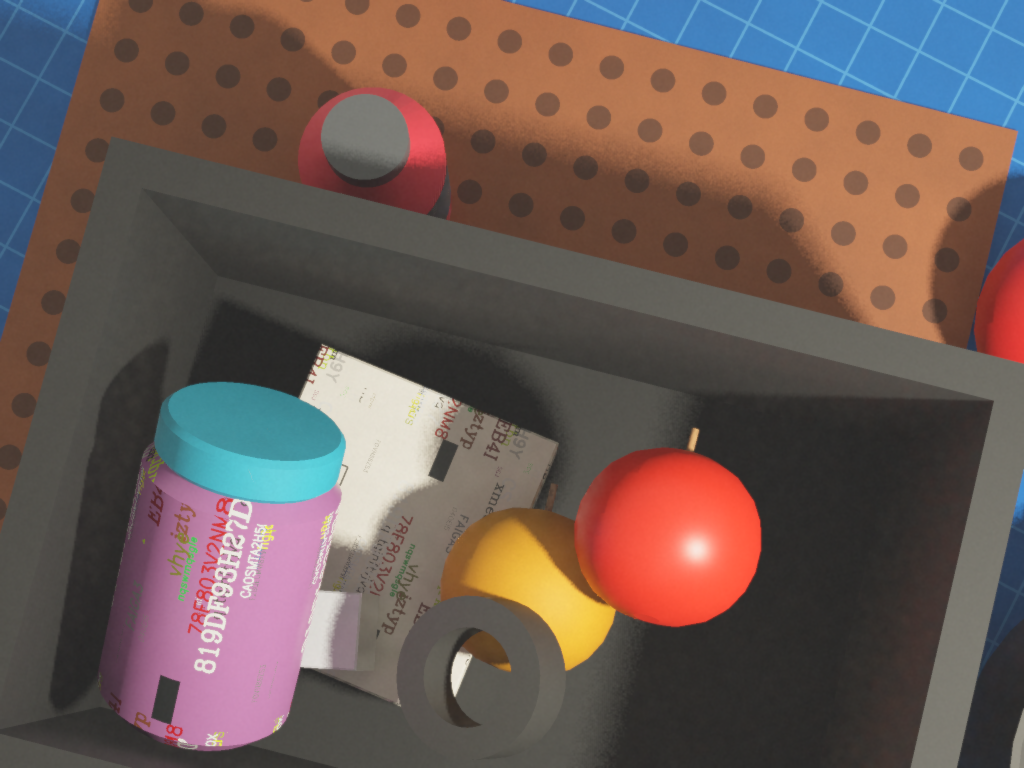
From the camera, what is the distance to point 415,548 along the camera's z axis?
733mm

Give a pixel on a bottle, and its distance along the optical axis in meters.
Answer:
(377,151), 0.698 meters

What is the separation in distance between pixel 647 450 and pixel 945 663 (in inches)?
4.57

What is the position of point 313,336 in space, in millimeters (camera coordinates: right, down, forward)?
(-78, -19, 802)

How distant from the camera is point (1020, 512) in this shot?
0.799 m

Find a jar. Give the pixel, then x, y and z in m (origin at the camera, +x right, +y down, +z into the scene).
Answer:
(221, 565), at (-0.090, 0.056, 0.632)

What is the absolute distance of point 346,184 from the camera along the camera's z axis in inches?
28.07

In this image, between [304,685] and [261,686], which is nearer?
[261,686]

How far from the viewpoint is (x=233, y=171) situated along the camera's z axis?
639mm

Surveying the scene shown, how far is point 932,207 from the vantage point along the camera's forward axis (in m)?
0.811

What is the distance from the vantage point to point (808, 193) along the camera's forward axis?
811 mm

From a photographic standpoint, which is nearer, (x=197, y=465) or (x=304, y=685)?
(x=197, y=465)

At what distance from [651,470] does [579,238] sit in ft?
0.595

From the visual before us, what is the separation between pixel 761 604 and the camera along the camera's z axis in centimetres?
79.0

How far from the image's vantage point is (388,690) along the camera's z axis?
72.7cm

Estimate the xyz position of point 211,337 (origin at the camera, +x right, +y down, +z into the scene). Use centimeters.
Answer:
(-11.8, -1.8, 80.2)

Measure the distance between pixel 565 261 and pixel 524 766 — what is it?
0.776ft

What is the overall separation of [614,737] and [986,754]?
0.140 m

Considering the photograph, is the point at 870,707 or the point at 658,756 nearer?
the point at 870,707
